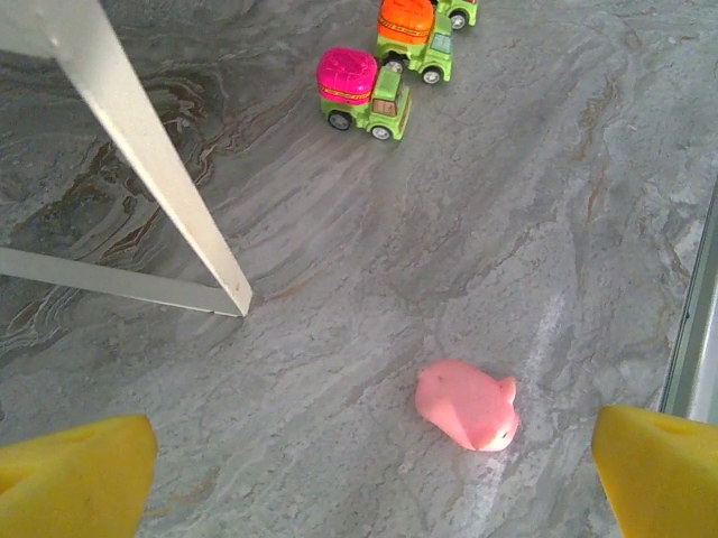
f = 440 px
- Sideways distance, fingertips to the orange-topped truck located at (x=414, y=38) (inches)?
= 1 to the right
- How would the gripper need to translate, in its own coordinates, for its tips to touch the pink-topped truck located at (x=362, y=93) (inches)?
= 0 to the left, then 2 up, then 7 forward
- For pointing straight at the orange-topped truck located at (x=414, y=38), is the needed shift up or down in the camera frame?
= up
- Is the orange-topped truck located at (x=414, y=38) beyond where the jaws end up after a 20 inches advance along their pointing direction? Reply YES or NO.
= NO
